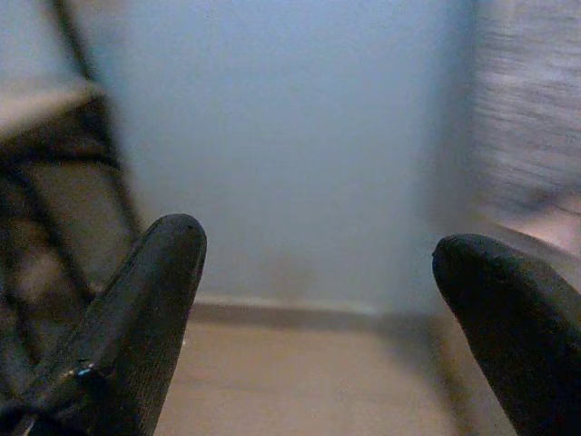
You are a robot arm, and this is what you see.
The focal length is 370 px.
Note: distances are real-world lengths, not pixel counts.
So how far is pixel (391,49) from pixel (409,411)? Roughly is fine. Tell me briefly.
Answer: The distance is about 73 cm.
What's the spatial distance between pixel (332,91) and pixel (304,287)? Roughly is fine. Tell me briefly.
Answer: Around 47 cm, point to point.
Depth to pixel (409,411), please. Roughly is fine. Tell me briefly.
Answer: Its depth is about 80 cm.
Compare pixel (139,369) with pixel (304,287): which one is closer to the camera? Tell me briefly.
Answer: Closer: pixel (139,369)
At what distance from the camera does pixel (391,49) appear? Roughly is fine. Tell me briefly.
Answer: About 58 cm from the camera.
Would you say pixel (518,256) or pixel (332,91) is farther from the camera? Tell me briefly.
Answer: Pixel (332,91) is the more distant one.
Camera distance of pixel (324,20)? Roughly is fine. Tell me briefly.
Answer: Depth: 57 cm.
